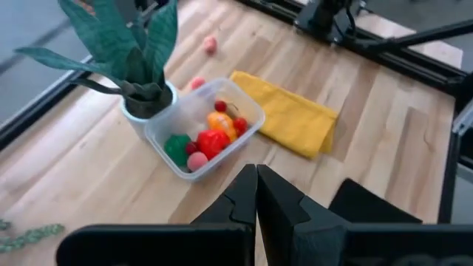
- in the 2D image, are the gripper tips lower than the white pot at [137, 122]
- Yes.
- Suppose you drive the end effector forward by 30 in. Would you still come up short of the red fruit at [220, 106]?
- No.
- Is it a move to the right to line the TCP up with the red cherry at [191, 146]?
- No.
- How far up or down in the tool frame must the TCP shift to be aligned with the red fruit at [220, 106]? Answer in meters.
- Down: 0.049 m.
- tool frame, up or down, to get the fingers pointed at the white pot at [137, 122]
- Down.
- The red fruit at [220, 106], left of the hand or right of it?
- Left.
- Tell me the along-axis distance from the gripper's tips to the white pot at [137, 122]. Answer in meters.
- 0.272 m.
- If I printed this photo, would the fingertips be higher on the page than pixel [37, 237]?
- Yes.
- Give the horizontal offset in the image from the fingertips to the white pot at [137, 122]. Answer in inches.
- Left: 6.8 in.
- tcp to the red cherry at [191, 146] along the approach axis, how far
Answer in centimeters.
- 27.9 cm.
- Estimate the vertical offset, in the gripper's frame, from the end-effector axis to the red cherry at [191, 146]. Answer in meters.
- Down: 0.102 m.
